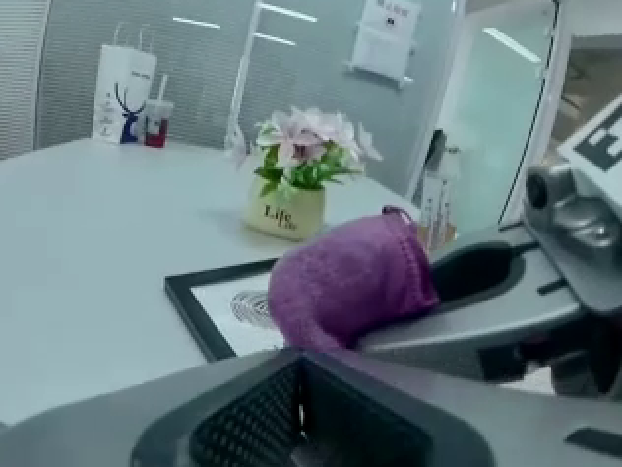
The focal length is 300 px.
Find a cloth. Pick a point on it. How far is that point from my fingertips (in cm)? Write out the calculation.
Where the fingertips would meet: pixel (319, 334), depth ≈ 11.0 cm
Cloth: pixel (363, 276), depth ≈ 12.8 cm
Ahead = object depth - fingertip depth = 12.8 - 11.0 = 1.8 cm
Right of the fingertips ≈ 2.0 cm
Down from the fingertips ≈ -1.8 cm
Total distance = √(ahead² + right² + down²) = √(1.8² + 2.0² + (-1.8)²) = 3.2 cm
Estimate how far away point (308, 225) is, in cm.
43.5
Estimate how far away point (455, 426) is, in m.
0.050
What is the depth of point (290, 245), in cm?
42.4
